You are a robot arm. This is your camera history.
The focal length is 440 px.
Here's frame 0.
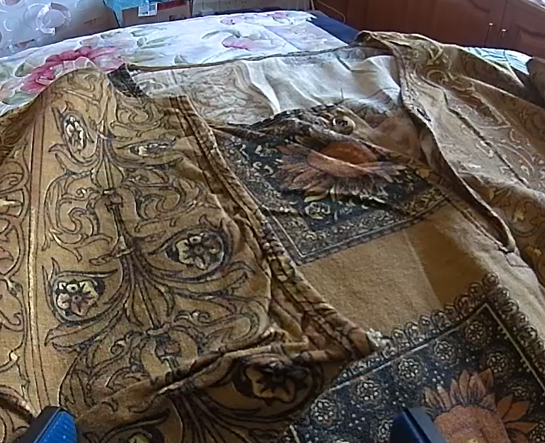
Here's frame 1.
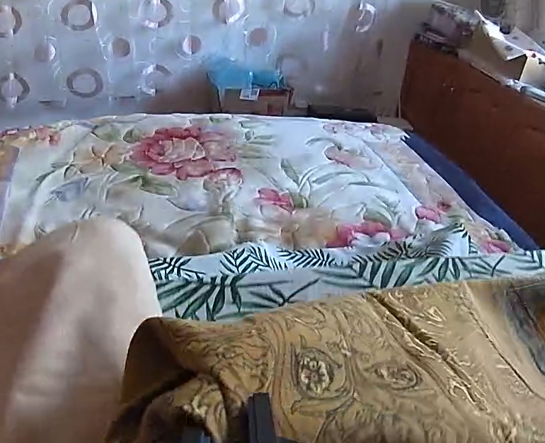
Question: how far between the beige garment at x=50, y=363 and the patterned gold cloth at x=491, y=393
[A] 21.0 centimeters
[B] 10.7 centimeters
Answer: A

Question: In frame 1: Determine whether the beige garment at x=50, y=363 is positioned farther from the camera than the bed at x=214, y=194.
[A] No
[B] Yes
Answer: A

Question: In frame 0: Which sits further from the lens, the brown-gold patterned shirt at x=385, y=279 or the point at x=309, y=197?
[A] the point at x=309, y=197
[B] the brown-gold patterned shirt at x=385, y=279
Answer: A

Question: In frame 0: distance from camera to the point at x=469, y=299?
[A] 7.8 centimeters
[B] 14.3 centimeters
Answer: B

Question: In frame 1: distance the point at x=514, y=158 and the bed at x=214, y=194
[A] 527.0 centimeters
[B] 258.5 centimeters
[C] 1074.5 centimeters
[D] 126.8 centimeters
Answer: D

